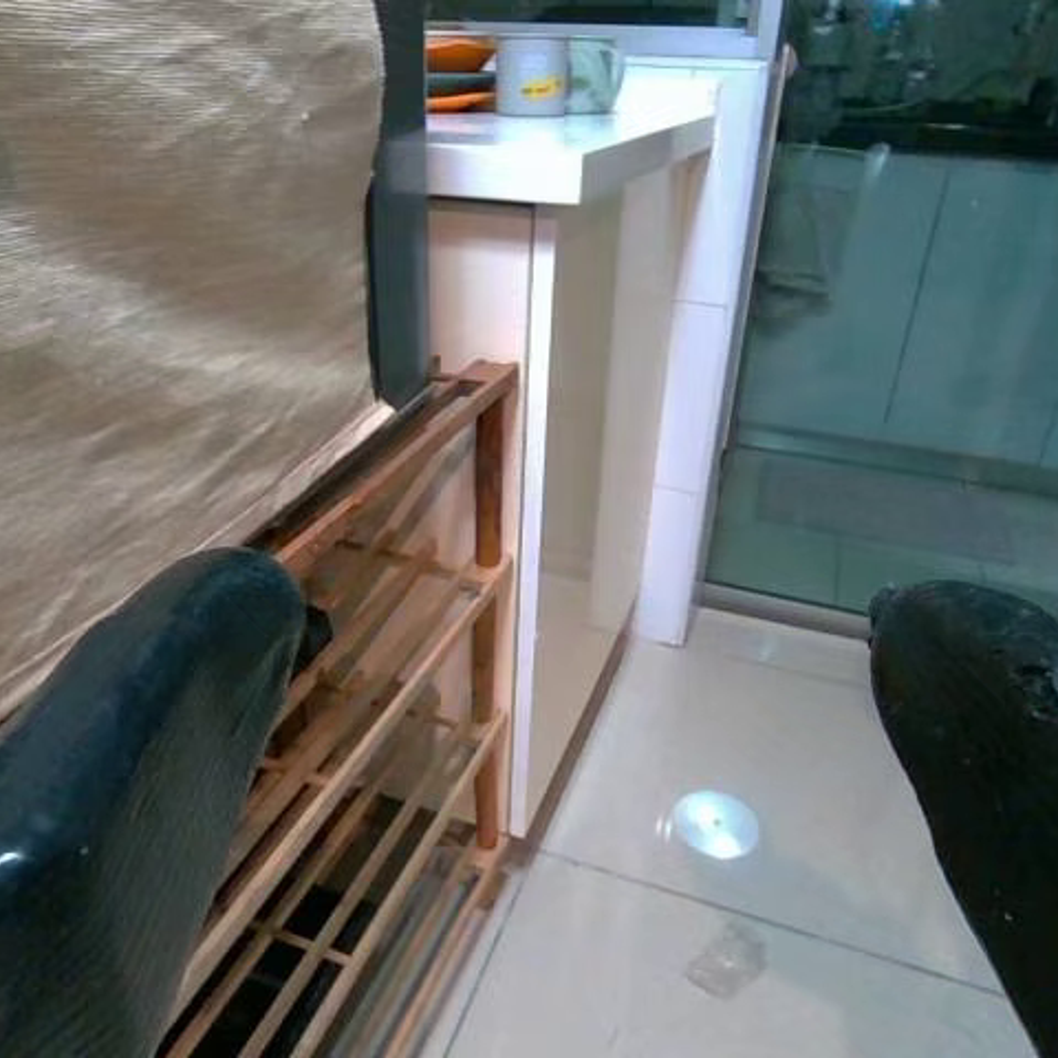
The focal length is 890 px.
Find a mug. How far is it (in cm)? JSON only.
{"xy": [534, 65], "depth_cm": 94.6}
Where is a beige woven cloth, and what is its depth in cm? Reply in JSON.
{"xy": [87, 353], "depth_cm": 32.3}
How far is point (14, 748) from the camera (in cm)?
6.2
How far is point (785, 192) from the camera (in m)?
1.237
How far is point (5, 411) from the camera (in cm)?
29.8
